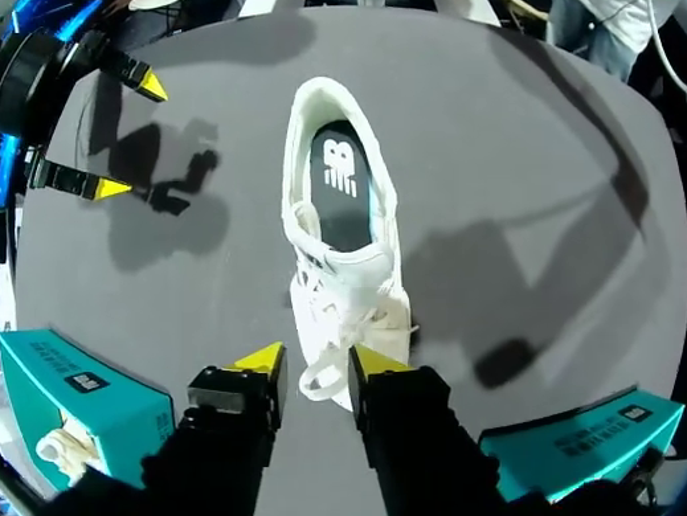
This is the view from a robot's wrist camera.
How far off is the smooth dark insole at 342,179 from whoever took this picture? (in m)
It's about 0.255 m away.

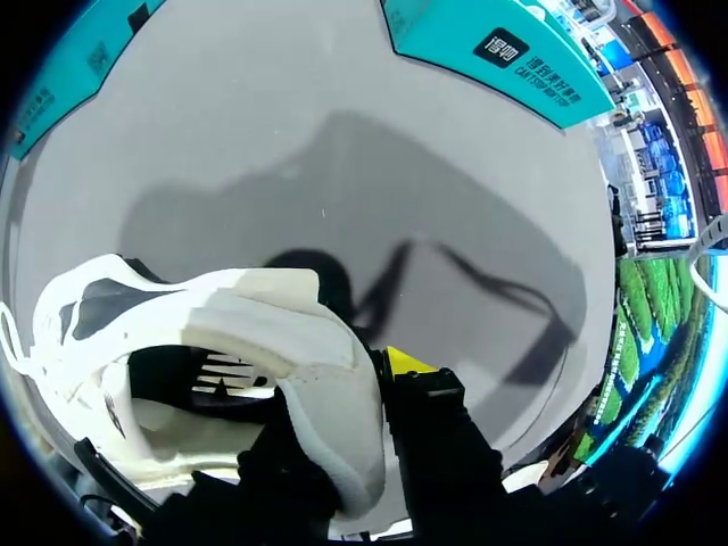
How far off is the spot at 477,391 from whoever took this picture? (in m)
It's about 0.214 m away.

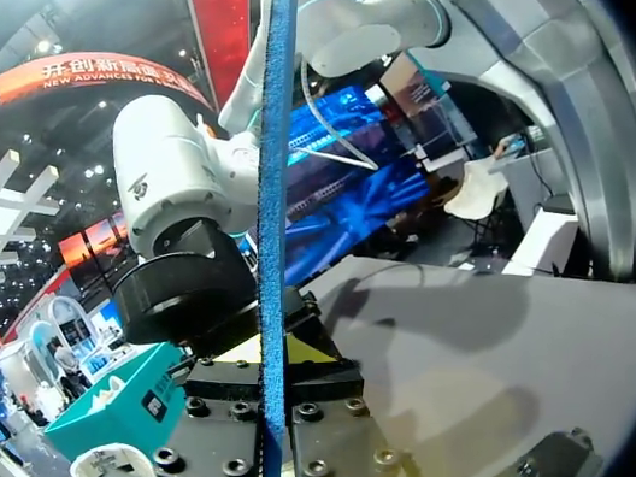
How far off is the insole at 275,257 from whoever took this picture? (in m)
It's about 0.069 m away.

